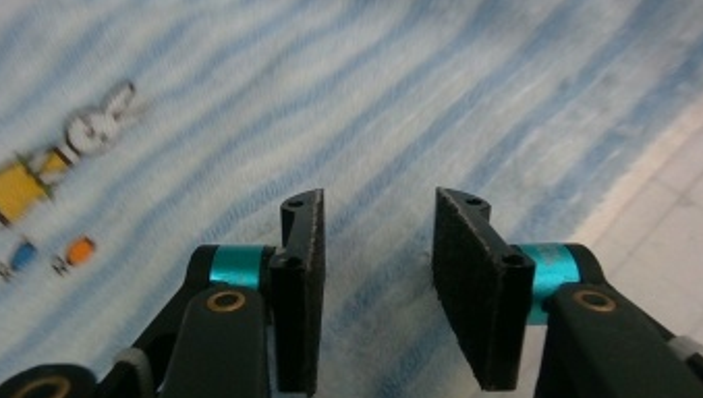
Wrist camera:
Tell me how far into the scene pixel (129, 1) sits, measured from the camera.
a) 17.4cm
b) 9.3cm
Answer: a
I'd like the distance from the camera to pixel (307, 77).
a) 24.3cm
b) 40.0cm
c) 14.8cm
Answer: c
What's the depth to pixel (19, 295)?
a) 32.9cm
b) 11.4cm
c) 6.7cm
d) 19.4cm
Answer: b
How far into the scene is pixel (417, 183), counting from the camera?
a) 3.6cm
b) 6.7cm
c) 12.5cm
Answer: c
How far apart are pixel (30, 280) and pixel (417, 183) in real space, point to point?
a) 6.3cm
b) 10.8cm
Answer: b
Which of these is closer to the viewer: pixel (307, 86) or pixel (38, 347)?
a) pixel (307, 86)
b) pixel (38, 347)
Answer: b
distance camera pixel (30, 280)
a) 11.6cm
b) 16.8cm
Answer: a
